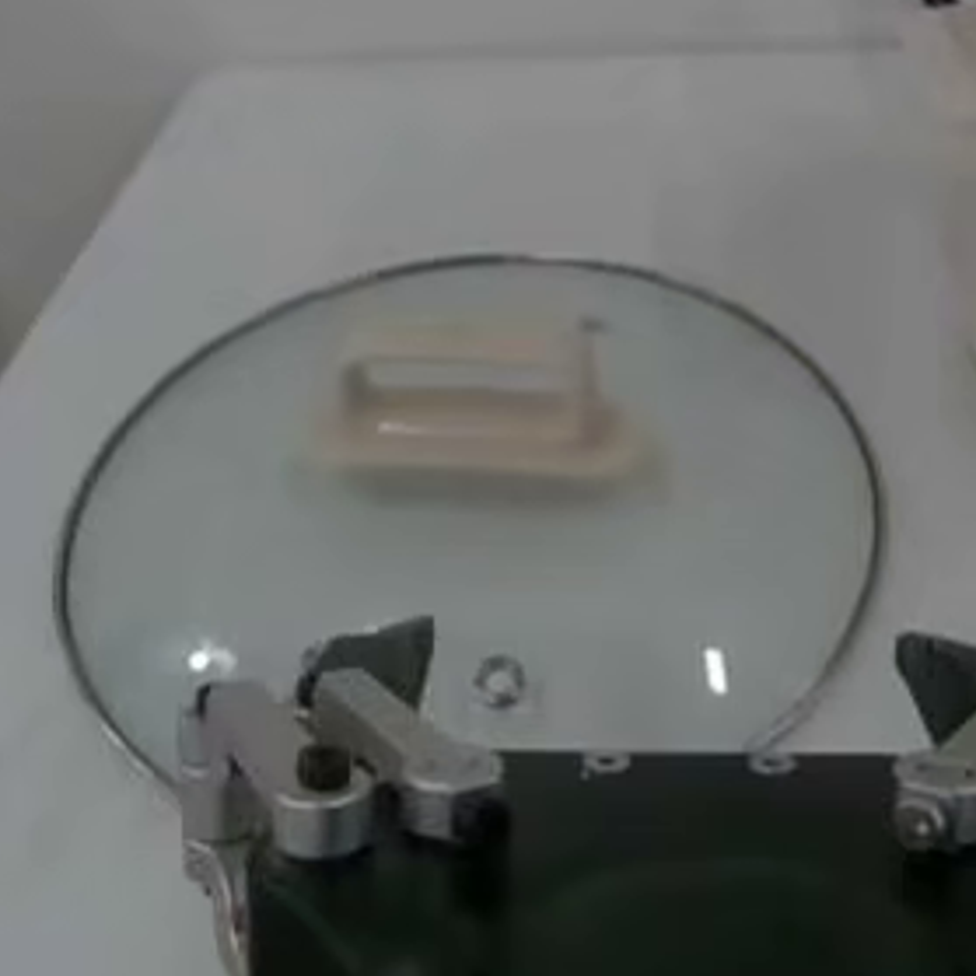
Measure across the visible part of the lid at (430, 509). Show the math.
Physical span ≈ 28.5 cm
Endpoints: (67, 524), (878, 491)
Apparent span = sqrt((878 - 67)^2 + (524 - 491)^2) = 812 px
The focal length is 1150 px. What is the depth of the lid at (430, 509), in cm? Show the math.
Distance = focal length * physical span / apparent span = 1150 * 28.5 / 812 = 40.4 cm
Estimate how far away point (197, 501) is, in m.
0.41
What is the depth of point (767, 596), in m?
0.37
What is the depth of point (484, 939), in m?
0.13
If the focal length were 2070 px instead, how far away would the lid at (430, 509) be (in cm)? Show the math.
Distance = focal length * physical span / apparent span = 2070 * 28.5 / 812 = 72.7 cm
